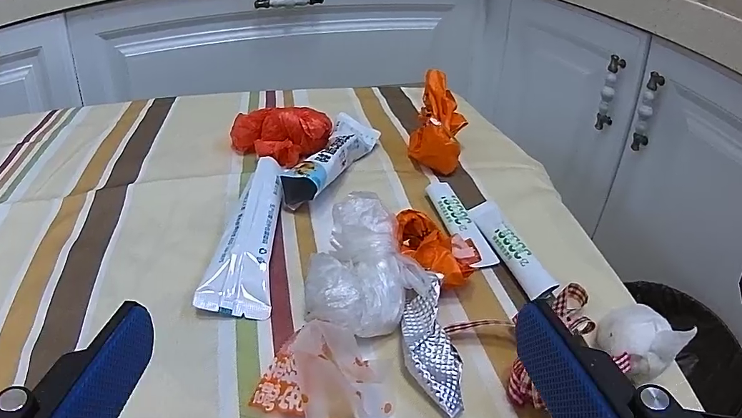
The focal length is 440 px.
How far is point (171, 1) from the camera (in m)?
0.651
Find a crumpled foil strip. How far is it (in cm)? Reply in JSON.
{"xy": [431, 358], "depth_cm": 19.9}
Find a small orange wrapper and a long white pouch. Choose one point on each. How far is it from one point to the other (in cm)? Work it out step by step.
Small orange wrapper: pixel (431, 247), depth ≈ 23.8 cm
Long white pouch: pixel (243, 254), depth ≈ 25.2 cm
Offset across the image ≈ 10.7 cm
Depth offset = 25.2 − 23.8 = 1.4 cm
Total distance = √(offset across the image² + depth offset²) = √(10.7² + 1.4²) = 10.8 cm
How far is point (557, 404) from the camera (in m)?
0.083
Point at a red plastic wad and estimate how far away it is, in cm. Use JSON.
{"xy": [281, 132], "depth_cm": 37.0}
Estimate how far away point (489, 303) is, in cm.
24.1
